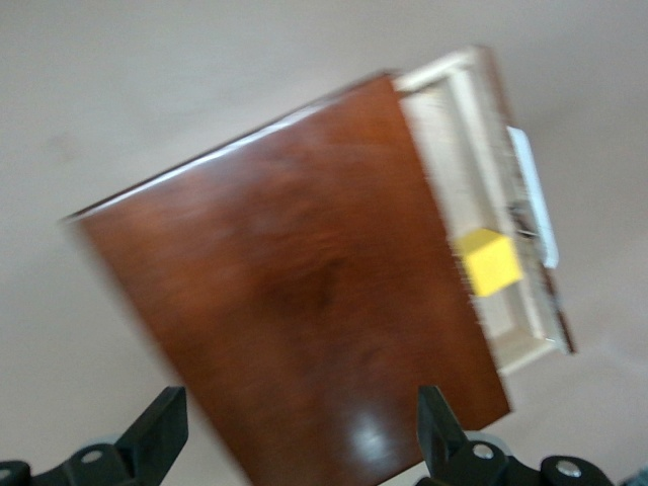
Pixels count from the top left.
Camera view: the drawer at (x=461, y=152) left or right of the gripper?

right

I want to know how far the block is from the camera. Round it.

39 cm

Up or down, and how much, to bring the fingers in line with the drawer in the wrist camera picture? Round it.

up 14 cm

With 10 cm more along my pointing direction, would I still be short of the drawer? Reply YES or NO.

YES

Where does the block lie vertically with respect to the gripper's line of approach, according to the wrist camera? Round it.

up 3 cm

